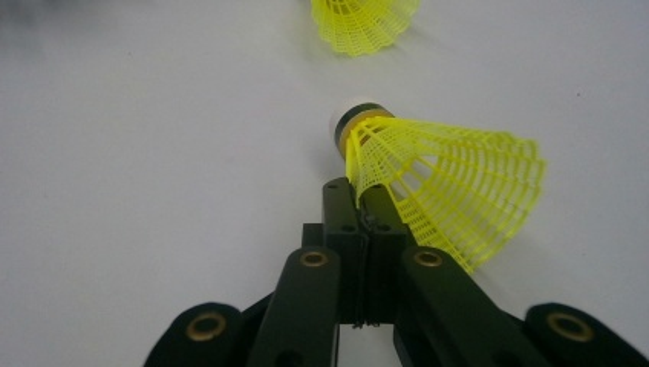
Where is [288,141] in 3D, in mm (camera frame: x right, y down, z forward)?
(-17, -20, 163)

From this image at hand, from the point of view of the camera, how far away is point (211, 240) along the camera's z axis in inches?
5.23

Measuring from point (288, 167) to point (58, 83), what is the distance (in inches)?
6.01

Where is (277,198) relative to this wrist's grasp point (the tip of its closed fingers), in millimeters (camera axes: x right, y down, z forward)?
(-29, 0, 32)

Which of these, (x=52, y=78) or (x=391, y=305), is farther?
(x=52, y=78)

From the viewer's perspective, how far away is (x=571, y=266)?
123mm

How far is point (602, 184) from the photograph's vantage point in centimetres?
14.4

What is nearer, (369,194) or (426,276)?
(426,276)

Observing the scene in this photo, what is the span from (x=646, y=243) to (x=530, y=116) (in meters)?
0.073

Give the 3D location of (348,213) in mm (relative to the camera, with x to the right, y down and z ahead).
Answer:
(6, 8, 85)

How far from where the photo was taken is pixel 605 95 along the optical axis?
0.583 feet

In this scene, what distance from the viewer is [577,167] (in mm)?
150

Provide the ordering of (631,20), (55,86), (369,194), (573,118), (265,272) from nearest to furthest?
(369,194) < (265,272) < (573,118) < (55,86) < (631,20)

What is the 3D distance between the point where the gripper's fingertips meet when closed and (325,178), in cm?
3.9

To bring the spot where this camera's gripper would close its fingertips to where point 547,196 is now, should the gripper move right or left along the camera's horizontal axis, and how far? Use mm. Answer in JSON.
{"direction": "right", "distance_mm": 87}

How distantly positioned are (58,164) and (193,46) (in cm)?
10.5

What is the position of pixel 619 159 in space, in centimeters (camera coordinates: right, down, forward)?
(13.6, -1.1, 15.2)

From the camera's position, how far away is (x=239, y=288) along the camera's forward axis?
12.2 centimetres

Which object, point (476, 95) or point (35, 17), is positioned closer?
point (476, 95)

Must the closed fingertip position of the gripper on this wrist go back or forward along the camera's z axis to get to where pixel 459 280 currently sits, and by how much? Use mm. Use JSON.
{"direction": "back", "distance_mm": 48}

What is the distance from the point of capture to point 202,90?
0.611 ft

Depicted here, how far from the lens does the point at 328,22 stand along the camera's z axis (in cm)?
21.4

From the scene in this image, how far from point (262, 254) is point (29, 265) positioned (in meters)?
0.091

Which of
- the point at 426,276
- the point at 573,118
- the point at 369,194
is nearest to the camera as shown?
the point at 426,276

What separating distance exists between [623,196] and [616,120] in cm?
5.0

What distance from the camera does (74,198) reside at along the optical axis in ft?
0.480

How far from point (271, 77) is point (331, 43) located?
4.6cm
